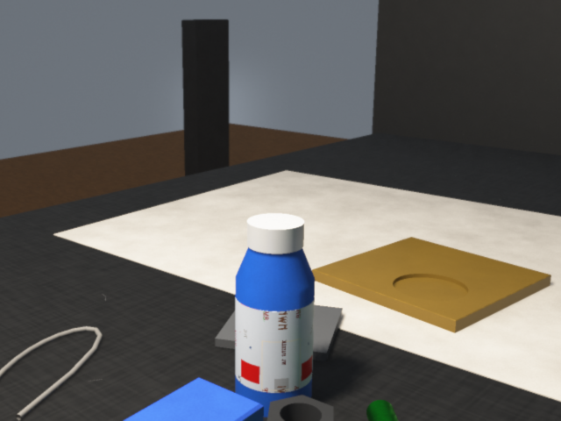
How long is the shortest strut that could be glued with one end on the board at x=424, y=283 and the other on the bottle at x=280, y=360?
around 128 millimeters
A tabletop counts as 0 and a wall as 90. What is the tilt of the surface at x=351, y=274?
around 0 degrees
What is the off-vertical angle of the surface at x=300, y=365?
around 0 degrees
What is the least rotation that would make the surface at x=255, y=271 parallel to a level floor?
around 68 degrees
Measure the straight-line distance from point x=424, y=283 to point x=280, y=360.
around 219 millimeters
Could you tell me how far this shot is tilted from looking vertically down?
around 75 degrees
